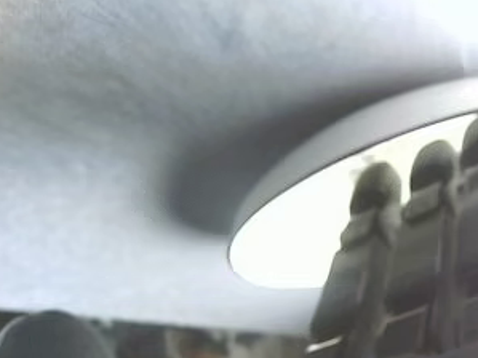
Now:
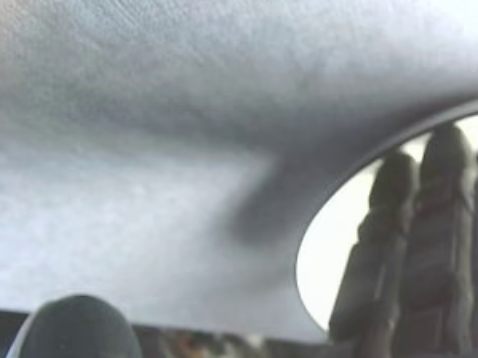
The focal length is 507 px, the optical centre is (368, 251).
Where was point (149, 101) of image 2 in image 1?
[66, 67]
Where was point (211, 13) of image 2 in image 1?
out of view
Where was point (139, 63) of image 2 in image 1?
[45, 23]
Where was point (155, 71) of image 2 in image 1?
[64, 32]
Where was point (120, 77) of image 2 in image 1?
[29, 40]
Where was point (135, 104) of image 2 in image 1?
[52, 71]
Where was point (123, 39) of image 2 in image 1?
out of view
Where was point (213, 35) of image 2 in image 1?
out of view
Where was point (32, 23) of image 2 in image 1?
out of view
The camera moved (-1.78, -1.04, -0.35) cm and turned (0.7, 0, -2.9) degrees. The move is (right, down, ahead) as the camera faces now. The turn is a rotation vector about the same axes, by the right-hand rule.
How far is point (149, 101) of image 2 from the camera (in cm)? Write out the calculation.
In image 1: (66, 67)
Lens distortion: too large to triangulate
Depth by eye ≈ 13.1 cm
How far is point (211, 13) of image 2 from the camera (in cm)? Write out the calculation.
In image 1: out of view, so can't triangulate
Depth by eye ≈ 10.5 cm
